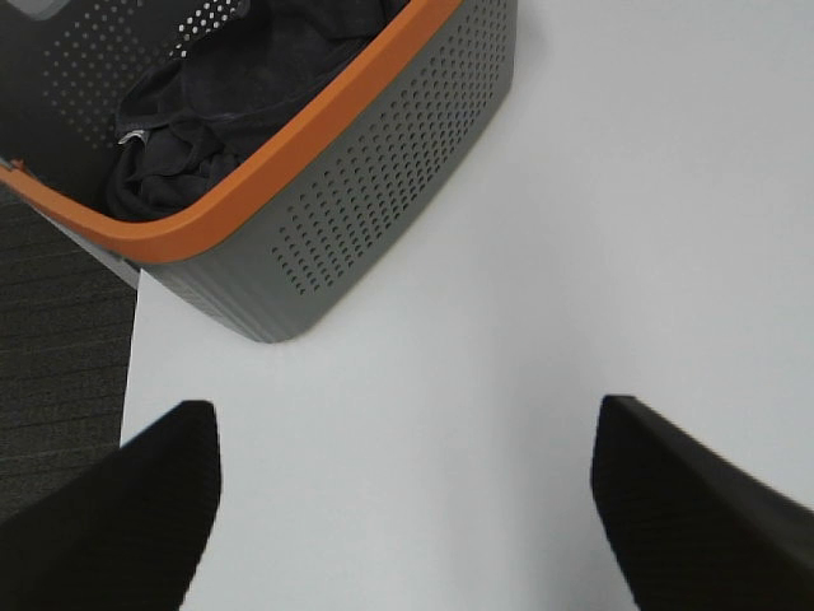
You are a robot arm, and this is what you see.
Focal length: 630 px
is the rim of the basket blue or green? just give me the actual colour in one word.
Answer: orange
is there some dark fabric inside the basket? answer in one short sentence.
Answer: yes, there's dark fabric in the basket.
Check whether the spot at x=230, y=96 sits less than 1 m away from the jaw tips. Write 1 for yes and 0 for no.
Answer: 1
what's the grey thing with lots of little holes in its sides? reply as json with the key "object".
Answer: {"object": "basket"}
